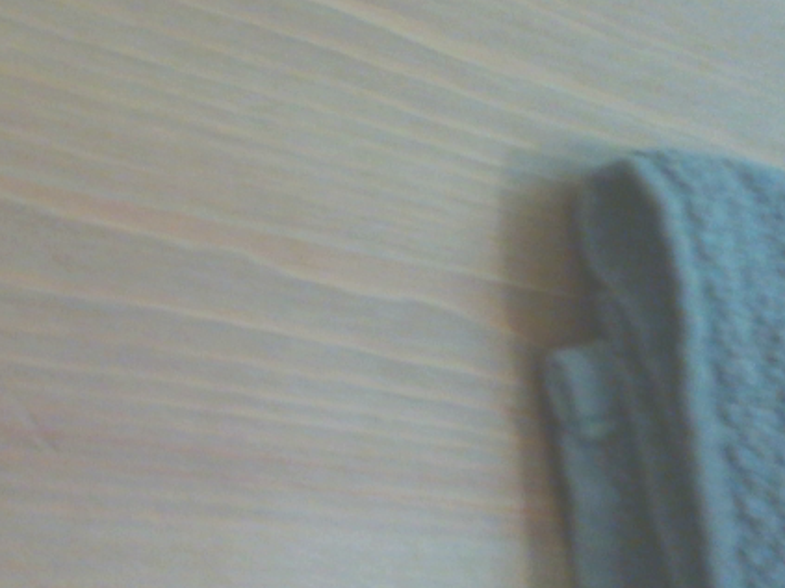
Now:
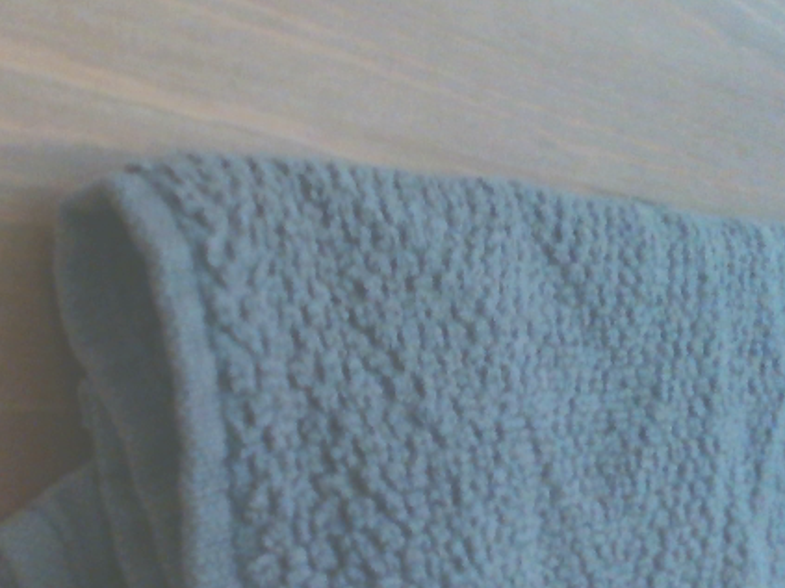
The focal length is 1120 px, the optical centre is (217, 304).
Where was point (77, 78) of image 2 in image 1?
[584, 94]
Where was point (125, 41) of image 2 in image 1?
[611, 73]
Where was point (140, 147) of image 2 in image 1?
[623, 140]
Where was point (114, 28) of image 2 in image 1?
[604, 64]
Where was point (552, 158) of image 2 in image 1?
out of view
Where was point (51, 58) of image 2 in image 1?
[569, 81]
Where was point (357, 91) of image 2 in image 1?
[764, 115]
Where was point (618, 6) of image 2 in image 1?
out of view
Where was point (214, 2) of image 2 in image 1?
[664, 50]
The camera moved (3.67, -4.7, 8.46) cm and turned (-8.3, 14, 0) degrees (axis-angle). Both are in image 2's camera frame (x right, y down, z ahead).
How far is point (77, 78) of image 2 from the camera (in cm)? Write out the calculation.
Match in image 1: (584, 94)
Lens distortion: small
Without the rotation = (584, 94) rotated by (8.3, -14, 0) degrees = (306, -66)
Disparity in x = 306 - 77 = 229 px
Pixels from centre = 306 - 217 = 89 px
Depth = (focal length * move right - pixels from centre * move ahead) / disparity = (1120 * 3.67 - 89 * 8.46) / 229 = (4110.4 - 752.94) / 229 = 3357.46 / 229 = 14.7 cm
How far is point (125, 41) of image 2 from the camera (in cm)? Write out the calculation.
Match in image 1: (611, 73)
Lens distortion: small
Without the rotation = (611, 73) rotated by (8.3, -14, 0) degrees = (332, -86)
Disparity in x = 332 - 125 = 207 px
Pixels from centre = 332 - 217 = 115 px
Depth = (focal length * move right - pixels from centre * move ahead) / disparity = (1120 * 3.67 - 115 * 8.46) / 207 = (4110.4 - 972.9) / 207 = 3137.5 / 207 = 15.2 cm
